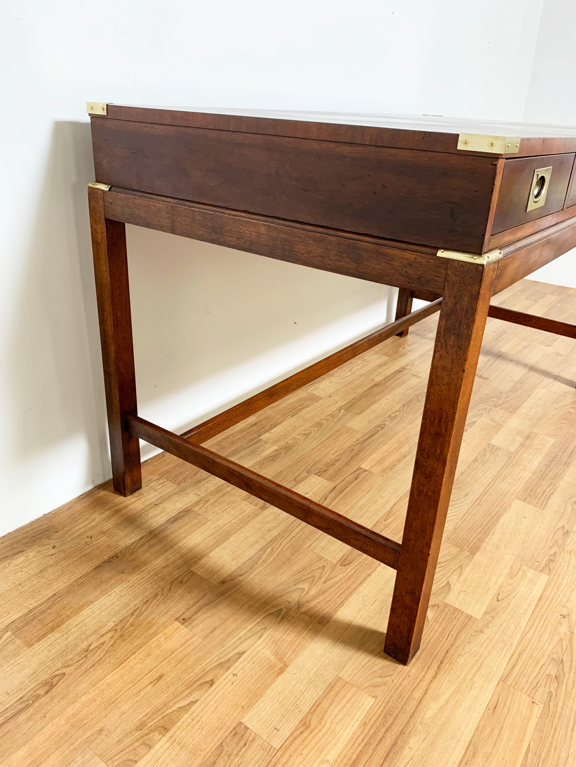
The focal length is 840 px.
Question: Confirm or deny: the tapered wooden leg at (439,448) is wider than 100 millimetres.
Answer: no

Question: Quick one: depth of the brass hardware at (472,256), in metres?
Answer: Depth: 1.045 metres.

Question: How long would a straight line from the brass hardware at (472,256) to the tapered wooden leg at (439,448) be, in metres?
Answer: The distance is about 0.273 metres.

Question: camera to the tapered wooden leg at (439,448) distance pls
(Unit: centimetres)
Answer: Roughly 115.8 centimetres.

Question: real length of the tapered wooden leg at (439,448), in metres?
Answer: Around 0.557 metres, longest side.

